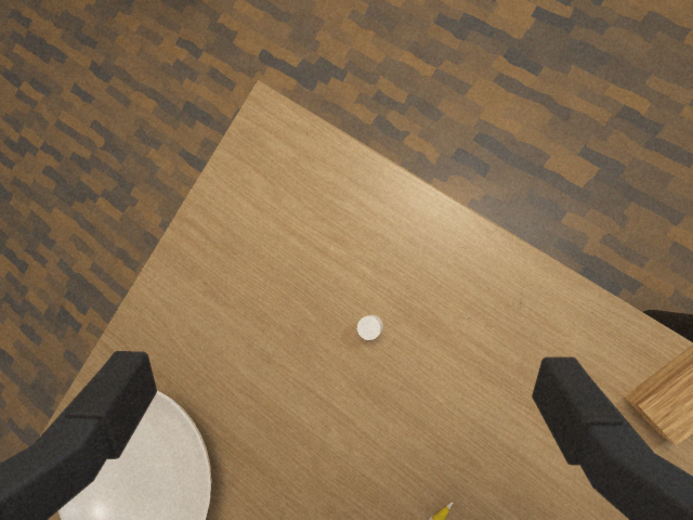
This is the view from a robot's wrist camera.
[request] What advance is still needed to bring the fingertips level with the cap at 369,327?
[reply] Around 9.5 in
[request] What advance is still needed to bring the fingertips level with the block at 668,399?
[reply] Around 6.4 in
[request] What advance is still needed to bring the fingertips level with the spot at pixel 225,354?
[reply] Around 10.7 in
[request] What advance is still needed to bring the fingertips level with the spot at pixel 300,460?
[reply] Around 8.0 in
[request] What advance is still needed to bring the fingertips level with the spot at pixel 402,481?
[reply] Around 7.0 in
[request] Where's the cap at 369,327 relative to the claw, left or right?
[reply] Right
